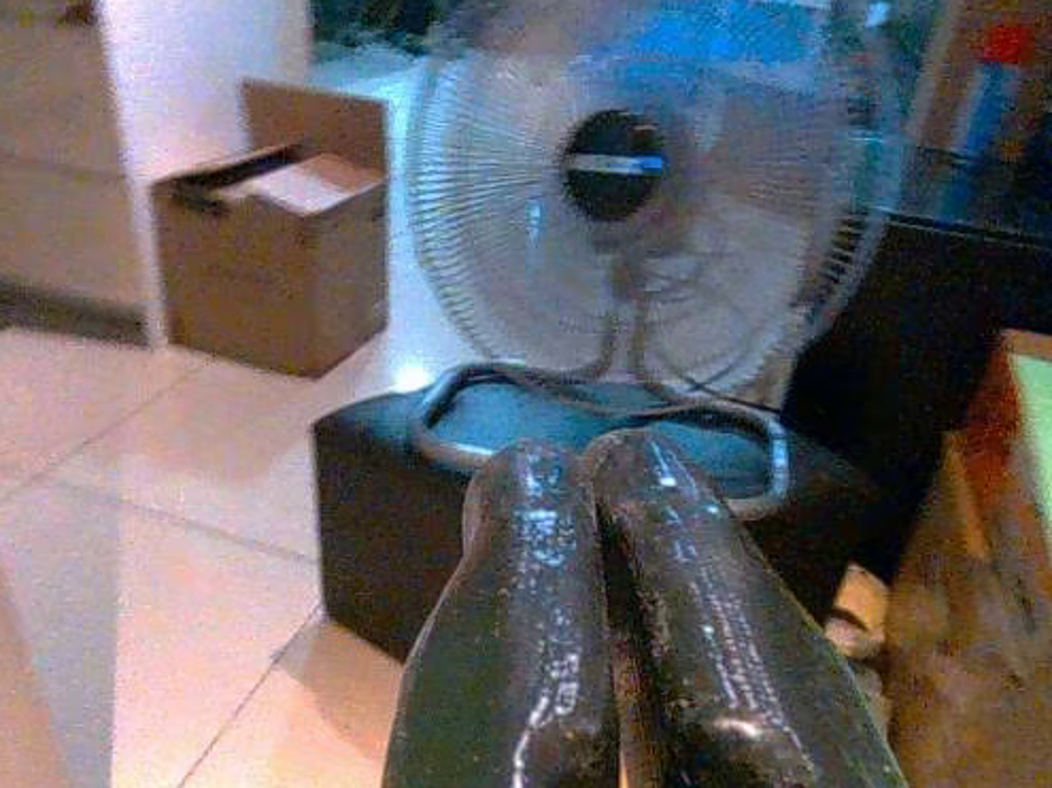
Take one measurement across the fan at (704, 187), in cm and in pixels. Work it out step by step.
Actual span ≈ 43.1 cm
Edges: (409, 195), (893, 183)
Span in the image = √((893 − 409)² + (195 − 183)²) = 484 px
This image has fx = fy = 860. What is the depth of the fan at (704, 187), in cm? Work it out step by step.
Depth = focal length × actual span ÷ span in the image = 860 × 43.1 ÷ 484 = 76.6 cm
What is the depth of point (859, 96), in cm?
68.6
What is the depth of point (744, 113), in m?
0.72
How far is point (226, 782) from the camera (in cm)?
86.6
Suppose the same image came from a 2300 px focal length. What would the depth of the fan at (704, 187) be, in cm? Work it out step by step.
Depth = focal length × actual span ÷ span in the image = 2300 × 43.1 ÷ 484 = 204.8 cm
